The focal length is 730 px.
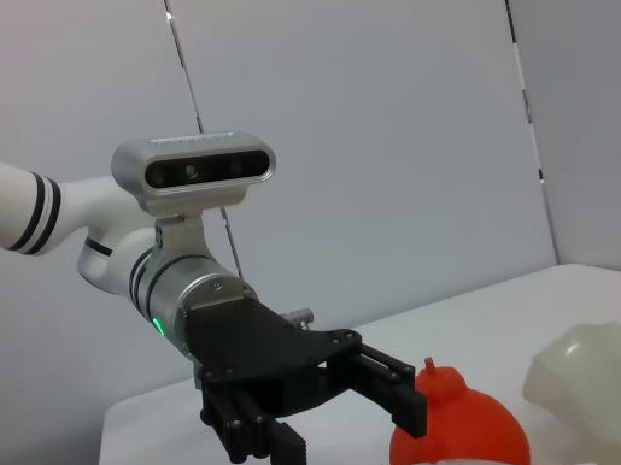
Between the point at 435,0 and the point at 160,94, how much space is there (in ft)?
1.12

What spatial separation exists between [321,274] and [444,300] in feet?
0.53

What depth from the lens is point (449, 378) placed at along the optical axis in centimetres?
41.6

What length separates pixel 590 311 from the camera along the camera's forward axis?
73.6cm

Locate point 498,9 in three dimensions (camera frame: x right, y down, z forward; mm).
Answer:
(226, -269, 898)

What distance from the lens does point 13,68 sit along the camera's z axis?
0.77m

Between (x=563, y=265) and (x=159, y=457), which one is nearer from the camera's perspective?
(x=159, y=457)

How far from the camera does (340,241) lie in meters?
0.88

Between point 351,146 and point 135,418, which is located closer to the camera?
point 135,418

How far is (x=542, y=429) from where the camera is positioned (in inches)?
19.87

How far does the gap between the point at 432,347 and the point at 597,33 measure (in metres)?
0.37

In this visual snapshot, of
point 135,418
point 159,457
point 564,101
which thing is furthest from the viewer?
point 564,101

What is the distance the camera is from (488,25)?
897 millimetres

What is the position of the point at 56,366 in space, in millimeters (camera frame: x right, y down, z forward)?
(-278, 147, 795)

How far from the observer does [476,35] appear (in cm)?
89.5

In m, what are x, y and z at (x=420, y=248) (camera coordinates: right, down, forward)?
(0.136, 0.020, 0.907)

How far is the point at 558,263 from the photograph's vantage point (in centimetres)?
95.4

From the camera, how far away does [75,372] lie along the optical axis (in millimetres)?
801

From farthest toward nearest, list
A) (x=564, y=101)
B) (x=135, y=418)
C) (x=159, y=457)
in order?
(x=564, y=101) → (x=135, y=418) → (x=159, y=457)

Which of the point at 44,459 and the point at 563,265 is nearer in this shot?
the point at 44,459

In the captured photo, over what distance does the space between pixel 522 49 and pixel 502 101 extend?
6.5 centimetres

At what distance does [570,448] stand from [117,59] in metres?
0.59

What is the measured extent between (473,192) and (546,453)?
1.602ft
